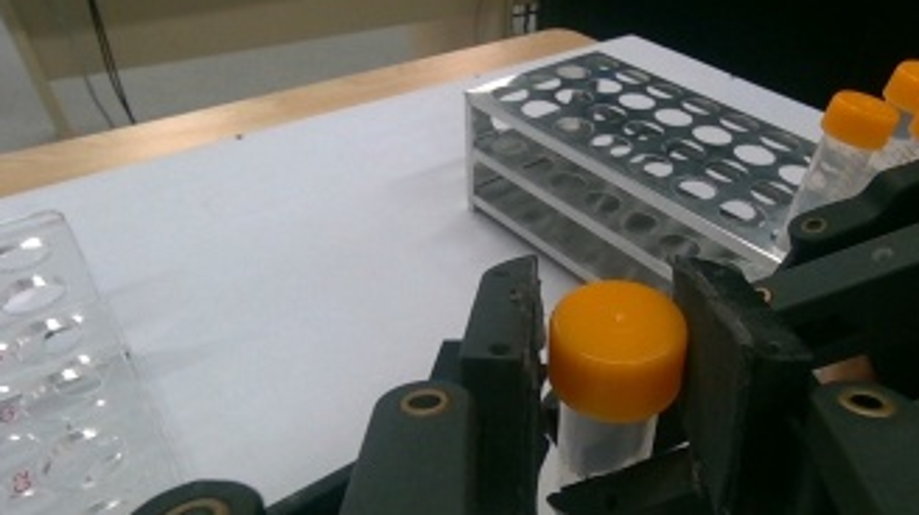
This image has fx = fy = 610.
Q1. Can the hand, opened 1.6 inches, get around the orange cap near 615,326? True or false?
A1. True.

